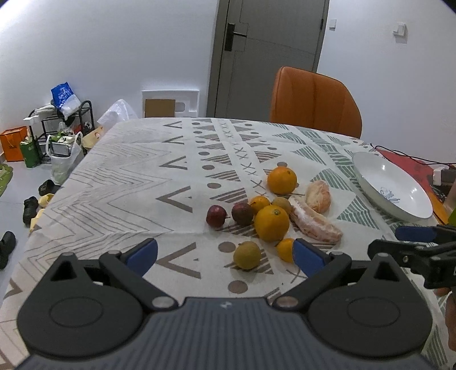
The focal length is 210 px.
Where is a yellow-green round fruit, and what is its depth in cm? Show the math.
Position in the image: (247, 255)
Edge pixels: (233, 255), (260, 255)
Span in pixels = 260 - 233 = 27 px
Real span ≈ 2.5 cm
Distance = focal length × real span / span in pixels = 210 × 2.5 / 27 = 19.4 cm
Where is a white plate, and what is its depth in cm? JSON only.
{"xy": [385, 183], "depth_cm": 35.6}
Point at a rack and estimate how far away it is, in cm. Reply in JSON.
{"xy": [83, 109], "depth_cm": 132.9}
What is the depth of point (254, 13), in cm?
116.2
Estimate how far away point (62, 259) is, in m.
0.07
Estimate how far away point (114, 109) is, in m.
1.30
